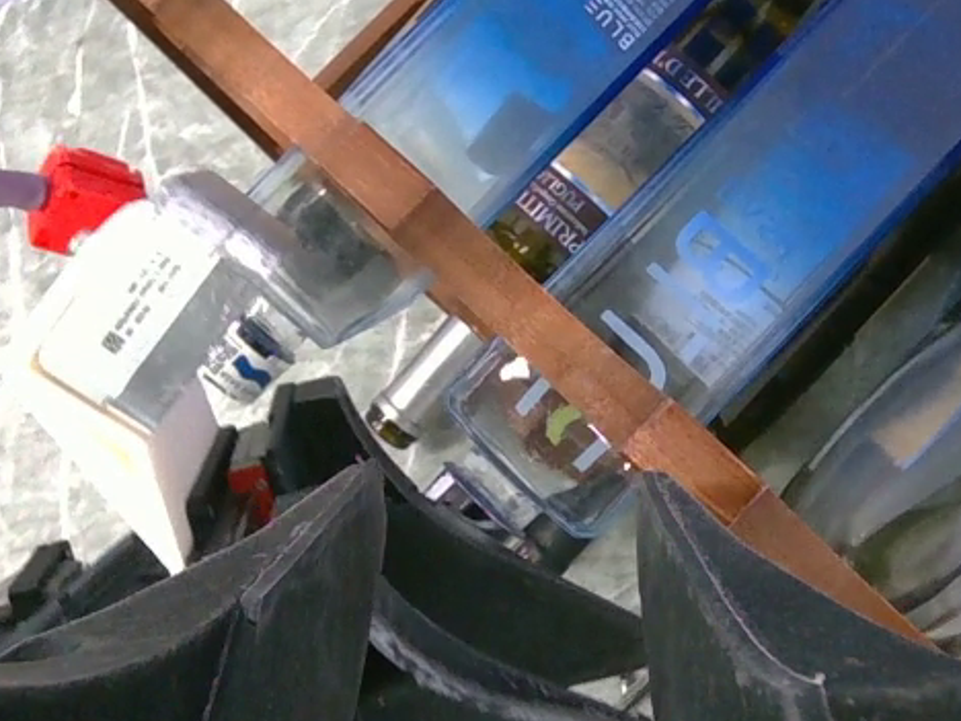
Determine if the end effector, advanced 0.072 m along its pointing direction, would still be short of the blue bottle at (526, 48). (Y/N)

Y

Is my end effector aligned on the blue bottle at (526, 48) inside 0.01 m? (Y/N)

N

